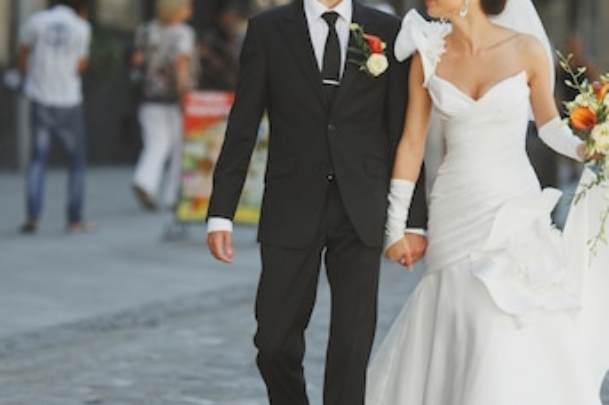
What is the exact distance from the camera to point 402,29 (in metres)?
7.09

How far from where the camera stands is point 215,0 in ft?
112

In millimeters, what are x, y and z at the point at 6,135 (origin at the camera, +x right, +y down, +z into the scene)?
(-3183, -709, 27517)

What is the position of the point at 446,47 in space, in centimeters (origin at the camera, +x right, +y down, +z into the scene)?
(39, -43, 711)

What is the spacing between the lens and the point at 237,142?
7051mm

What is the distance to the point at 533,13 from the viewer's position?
23.6 feet

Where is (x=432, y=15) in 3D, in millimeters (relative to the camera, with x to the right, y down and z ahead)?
(355, -520, 7128)

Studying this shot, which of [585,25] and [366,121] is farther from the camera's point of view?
[585,25]

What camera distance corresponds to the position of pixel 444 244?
23.3ft

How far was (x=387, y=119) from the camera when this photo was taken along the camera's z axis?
7141 mm

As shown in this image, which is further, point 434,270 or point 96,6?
point 96,6

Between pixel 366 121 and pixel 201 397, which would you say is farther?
pixel 201 397

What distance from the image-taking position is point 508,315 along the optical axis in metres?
6.94

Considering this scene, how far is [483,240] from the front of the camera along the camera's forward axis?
7.05 meters

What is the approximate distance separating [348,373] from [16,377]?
11.5ft

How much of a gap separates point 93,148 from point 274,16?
2340 cm

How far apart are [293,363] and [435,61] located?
926mm

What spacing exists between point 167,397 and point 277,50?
10.0 ft

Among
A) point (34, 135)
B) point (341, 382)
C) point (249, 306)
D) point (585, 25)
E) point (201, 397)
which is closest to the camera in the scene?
point (341, 382)

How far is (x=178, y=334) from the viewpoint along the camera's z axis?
12131 millimetres

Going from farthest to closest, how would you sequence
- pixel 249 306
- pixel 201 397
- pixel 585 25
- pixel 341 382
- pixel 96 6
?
pixel 585 25 → pixel 96 6 → pixel 249 306 → pixel 201 397 → pixel 341 382

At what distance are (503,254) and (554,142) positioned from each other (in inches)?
14.3

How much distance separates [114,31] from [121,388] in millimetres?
21475
